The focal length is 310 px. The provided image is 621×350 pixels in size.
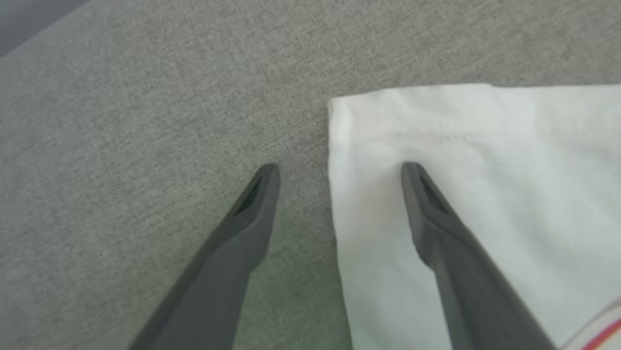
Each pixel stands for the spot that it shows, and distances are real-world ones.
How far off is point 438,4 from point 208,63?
0.091 metres

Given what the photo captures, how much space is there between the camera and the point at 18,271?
0.126 metres

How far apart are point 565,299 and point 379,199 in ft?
0.229

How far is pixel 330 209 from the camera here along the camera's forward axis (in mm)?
111

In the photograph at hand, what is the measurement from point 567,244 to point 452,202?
38 millimetres

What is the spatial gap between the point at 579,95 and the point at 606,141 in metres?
0.019

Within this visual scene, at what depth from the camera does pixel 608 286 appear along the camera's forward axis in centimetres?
9.5

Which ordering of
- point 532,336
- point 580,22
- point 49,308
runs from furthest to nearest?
point 49,308 > point 580,22 > point 532,336

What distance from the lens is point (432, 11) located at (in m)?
0.109

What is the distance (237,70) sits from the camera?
118 mm

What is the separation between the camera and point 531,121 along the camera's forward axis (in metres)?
0.099

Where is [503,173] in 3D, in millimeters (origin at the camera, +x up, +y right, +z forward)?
(0, 64, 99)

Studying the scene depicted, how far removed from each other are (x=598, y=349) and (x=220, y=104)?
0.159 metres

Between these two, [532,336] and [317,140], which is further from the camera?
[317,140]

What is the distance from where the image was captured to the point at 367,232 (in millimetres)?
108

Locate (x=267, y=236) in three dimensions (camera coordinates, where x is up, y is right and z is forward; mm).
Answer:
(-17, -12, 92)

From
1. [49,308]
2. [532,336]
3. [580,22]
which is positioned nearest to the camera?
[532,336]

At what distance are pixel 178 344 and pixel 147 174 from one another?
3.05 inches

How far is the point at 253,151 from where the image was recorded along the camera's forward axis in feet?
0.377

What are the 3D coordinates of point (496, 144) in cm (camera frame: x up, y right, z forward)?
(1.0, 6.2, 9.9)

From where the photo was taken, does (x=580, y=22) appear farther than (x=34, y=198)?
No

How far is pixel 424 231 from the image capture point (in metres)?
0.080
